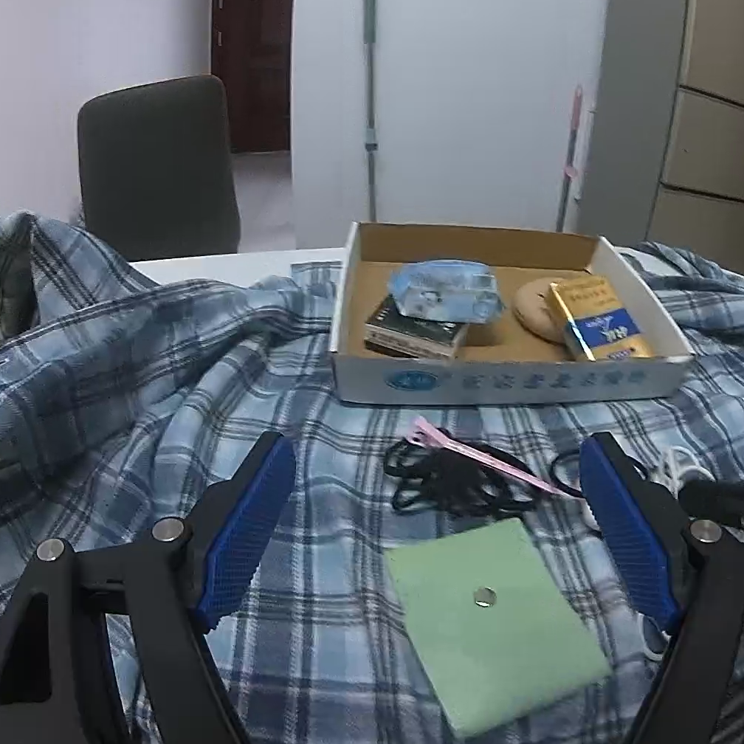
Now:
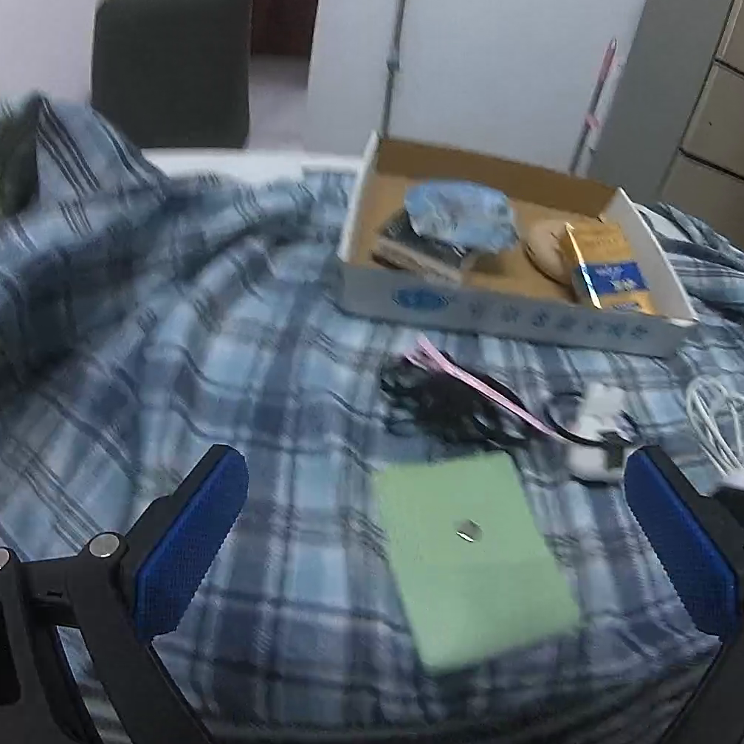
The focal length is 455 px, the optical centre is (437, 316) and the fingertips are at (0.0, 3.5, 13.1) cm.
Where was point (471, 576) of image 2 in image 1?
[491, 640]
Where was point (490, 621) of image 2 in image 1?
[515, 680]
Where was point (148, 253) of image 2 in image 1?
[148, 362]
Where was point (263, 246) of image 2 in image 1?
[259, 345]
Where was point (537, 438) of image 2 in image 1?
[547, 499]
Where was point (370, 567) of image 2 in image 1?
[391, 642]
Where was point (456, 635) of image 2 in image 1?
[482, 697]
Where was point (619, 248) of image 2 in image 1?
[606, 297]
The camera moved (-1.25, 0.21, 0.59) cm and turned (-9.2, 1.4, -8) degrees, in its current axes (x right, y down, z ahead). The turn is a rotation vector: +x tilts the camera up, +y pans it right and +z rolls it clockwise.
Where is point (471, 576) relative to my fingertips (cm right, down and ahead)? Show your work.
Match in image 1: (491, 640)
Lens distortion: too large to triangulate
Estimated depth ≈ 16.4 cm
Right of the camera ≈ 1.4 cm
Down from the camera ≈ 10.7 cm
Offset = (right, down, depth) - fingertips = (1.4, 10.7, 16.4) - (0.0, 3.5, 13.1) = (1.4, 7.2, 3.3) cm
Between the fingers? no
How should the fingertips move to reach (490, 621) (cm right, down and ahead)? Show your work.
Match in image 1: (515, 680)
Lens distortion: too large to triangulate
Estimated depth ≈ 14.9 cm
Right of the camera ≈ 2.1 cm
Down from the camera ≈ 12.1 cm
Offset = (right, down, depth) - fingertips = (2.1, 12.1, 14.9) - (0.0, 3.5, 13.1) = (2.1, 8.6, 1.8) cm
Between the fingers? no
